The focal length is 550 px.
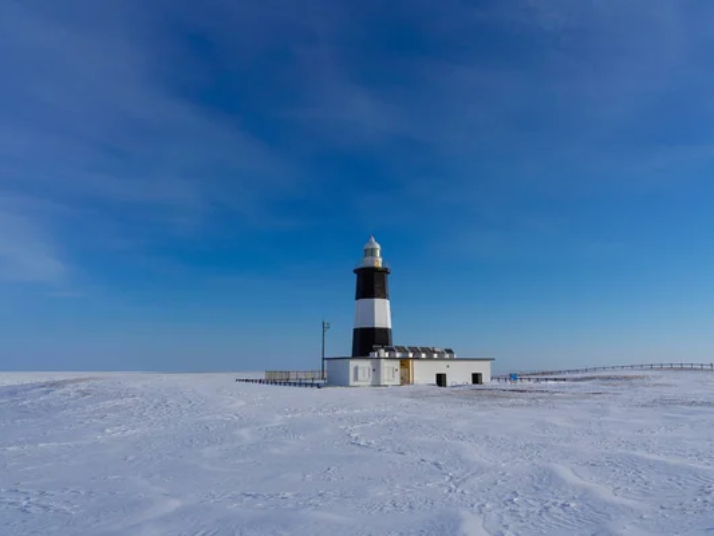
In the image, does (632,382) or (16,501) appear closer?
(16,501)

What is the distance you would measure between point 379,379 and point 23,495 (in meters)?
28.4

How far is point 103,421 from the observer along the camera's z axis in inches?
676

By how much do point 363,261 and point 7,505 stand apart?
33.7 m

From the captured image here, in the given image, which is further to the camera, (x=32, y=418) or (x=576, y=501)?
(x=32, y=418)

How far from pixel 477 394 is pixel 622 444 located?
16.3 m

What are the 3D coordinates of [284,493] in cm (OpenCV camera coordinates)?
(-118, 370, 897)

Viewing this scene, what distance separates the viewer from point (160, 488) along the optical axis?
371 inches

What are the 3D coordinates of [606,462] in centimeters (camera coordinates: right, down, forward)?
(486, 381, 1053)

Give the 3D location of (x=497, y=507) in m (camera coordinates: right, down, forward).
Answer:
(2.06, 3.51, 7.95)

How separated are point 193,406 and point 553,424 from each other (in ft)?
41.7

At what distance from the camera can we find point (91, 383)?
96.2 ft

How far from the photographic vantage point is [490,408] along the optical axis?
2104 centimetres

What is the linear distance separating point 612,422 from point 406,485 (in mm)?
9810

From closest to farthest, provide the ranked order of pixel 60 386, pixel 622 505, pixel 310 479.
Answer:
pixel 622 505, pixel 310 479, pixel 60 386

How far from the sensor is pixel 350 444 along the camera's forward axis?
43.1 feet

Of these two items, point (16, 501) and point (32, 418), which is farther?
point (32, 418)

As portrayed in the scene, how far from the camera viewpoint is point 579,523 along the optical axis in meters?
7.15

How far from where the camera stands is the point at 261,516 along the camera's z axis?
25.6 ft

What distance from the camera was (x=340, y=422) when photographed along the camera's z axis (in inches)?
662

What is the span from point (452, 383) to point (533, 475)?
30604 mm

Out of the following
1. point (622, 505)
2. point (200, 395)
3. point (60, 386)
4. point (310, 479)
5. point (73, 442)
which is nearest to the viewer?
point (622, 505)

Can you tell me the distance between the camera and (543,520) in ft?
24.0
